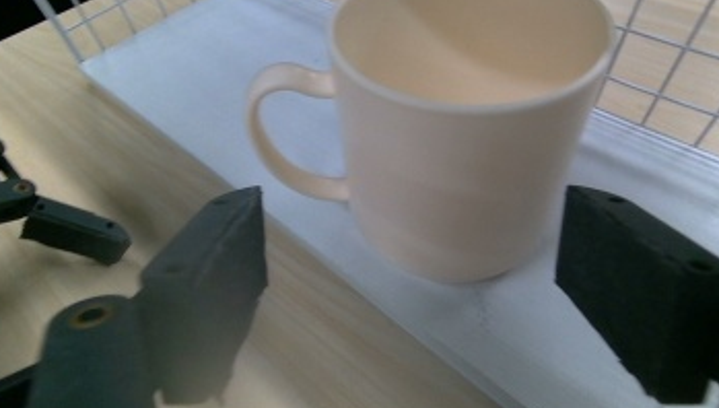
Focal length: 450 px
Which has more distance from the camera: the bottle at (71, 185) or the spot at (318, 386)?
This photo doesn't show any bottle.

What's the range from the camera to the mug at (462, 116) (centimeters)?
~10.7 cm

